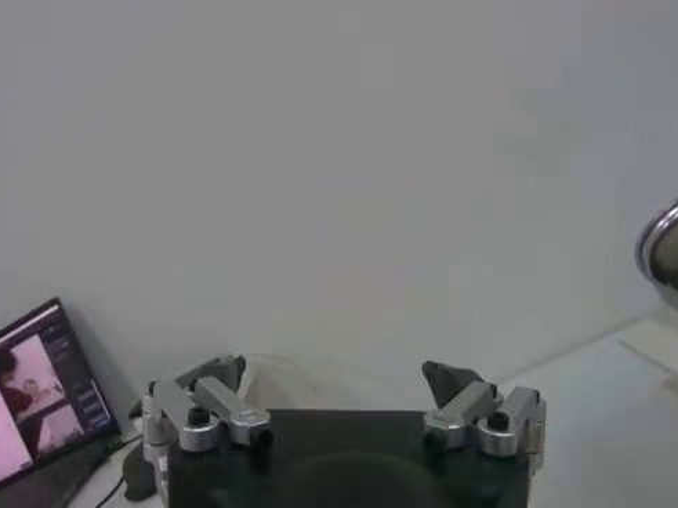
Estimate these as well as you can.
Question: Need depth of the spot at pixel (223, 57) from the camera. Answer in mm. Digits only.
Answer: 628

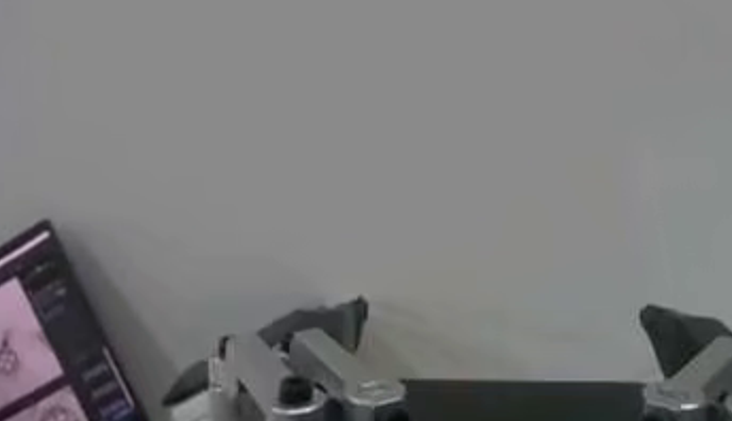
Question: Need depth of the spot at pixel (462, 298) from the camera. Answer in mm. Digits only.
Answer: 721

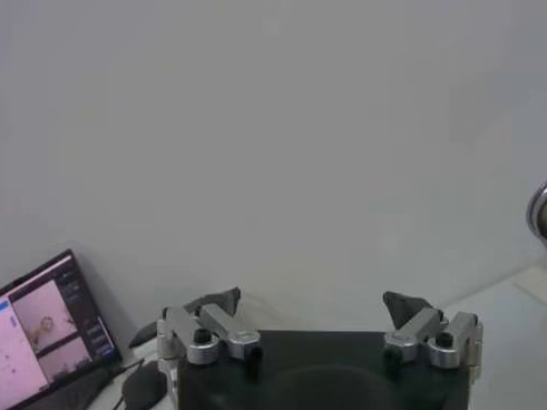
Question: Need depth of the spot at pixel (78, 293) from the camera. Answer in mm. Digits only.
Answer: 760

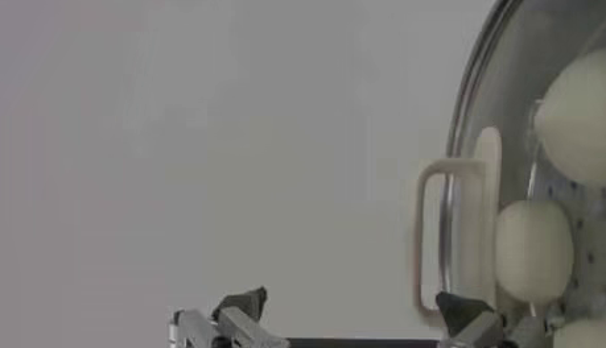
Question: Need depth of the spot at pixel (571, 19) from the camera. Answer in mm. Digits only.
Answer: 267

